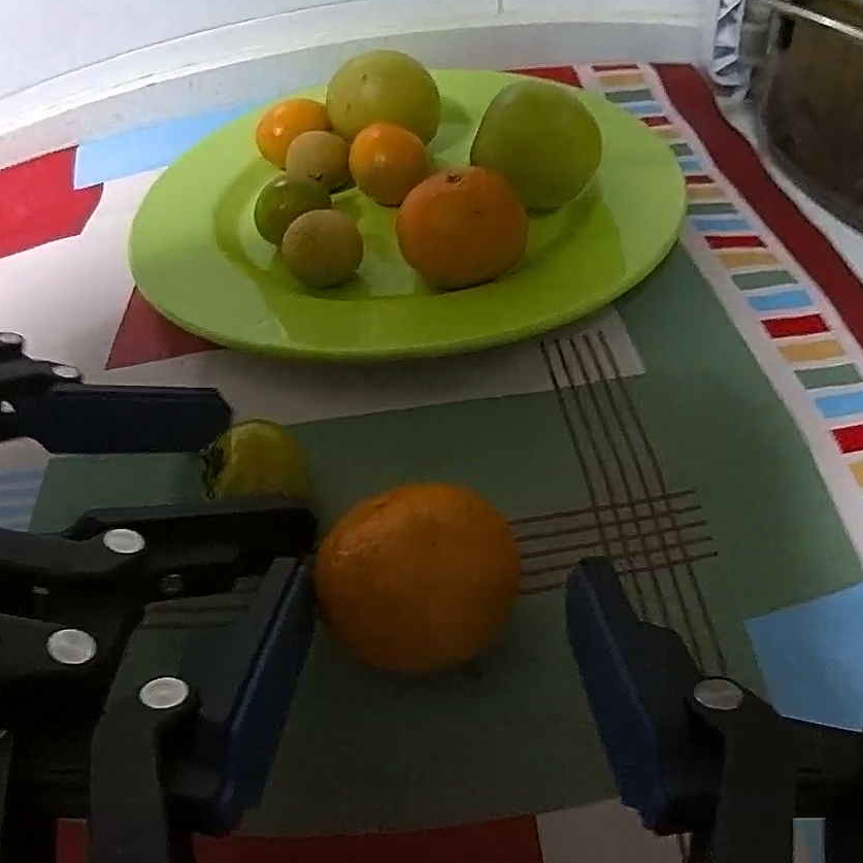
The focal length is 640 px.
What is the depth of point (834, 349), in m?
0.185
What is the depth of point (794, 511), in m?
0.147
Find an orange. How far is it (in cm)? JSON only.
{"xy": [421, 567], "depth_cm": 11.1}
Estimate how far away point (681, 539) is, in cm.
14.6
